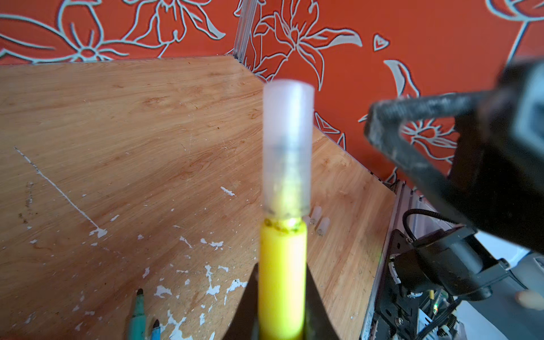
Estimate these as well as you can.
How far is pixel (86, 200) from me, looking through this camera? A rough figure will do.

26 centimeters

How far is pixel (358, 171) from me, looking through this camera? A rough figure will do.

55 centimeters

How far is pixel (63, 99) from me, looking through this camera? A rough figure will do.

34 centimeters

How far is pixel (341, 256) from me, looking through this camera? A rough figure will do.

35 centimeters

